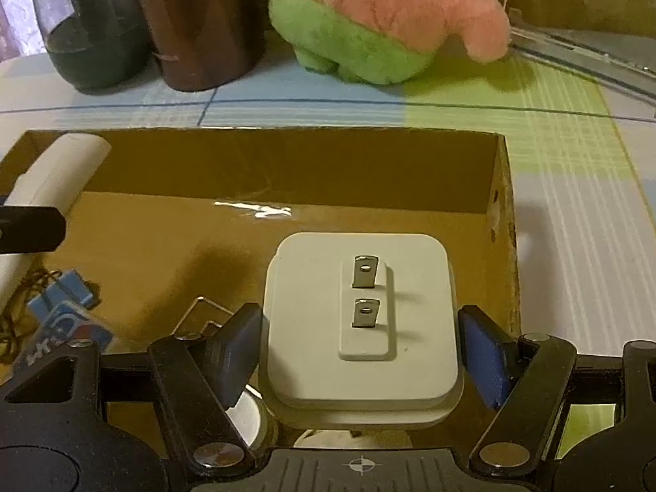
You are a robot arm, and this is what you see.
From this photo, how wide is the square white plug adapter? 0.049 m
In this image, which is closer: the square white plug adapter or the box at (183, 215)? the square white plug adapter
